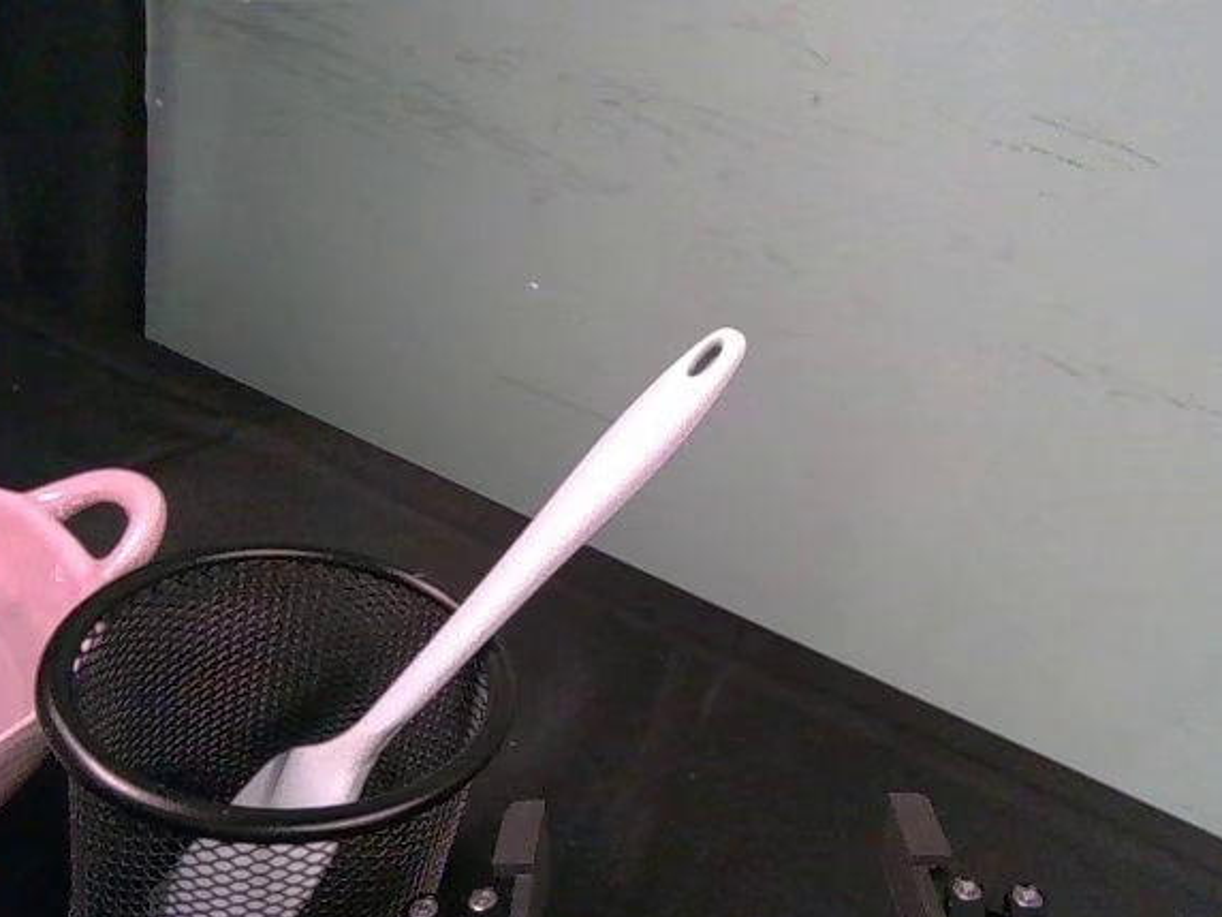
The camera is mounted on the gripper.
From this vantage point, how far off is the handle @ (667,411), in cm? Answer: The z-distance from the camera to the handle @ (667,411) is 19.2cm.
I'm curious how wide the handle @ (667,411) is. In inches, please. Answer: The width of the handle @ (667,411) is 0.5in.
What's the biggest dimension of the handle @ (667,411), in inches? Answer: Based on the photo, the length of the handle @ (667,411) is estimated at 5.1in.
